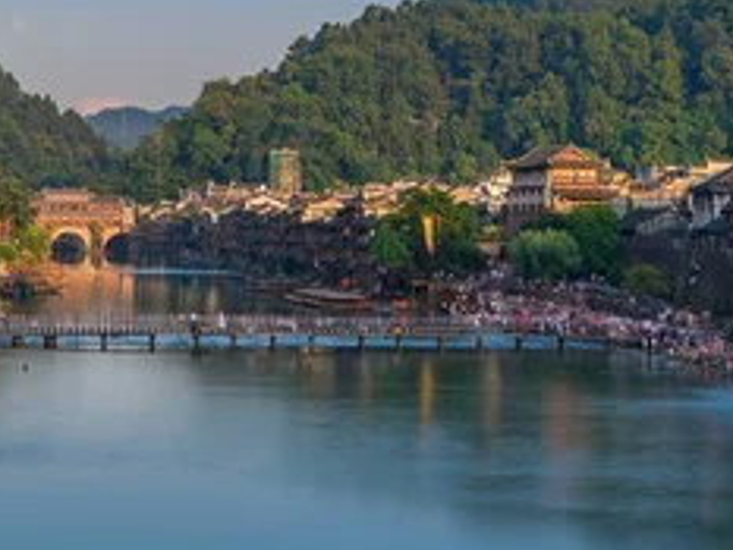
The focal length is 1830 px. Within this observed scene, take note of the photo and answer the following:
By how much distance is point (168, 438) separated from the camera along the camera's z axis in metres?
57.5

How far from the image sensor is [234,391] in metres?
72.2

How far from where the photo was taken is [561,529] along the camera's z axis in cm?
4230

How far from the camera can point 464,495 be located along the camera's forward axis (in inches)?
1863

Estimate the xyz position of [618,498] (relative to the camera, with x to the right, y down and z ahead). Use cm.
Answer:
(632, 564, 4684)

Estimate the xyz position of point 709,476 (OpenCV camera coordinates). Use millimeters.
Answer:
(9275, 5467, 50572)

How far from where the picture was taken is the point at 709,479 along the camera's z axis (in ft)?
164

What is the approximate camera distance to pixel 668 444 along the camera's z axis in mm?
56895

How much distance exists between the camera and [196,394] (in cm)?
7096

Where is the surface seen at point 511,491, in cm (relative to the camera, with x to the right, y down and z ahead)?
(372, 562, 4783)

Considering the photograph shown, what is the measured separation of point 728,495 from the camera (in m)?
47.3

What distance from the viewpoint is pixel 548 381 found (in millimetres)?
76501
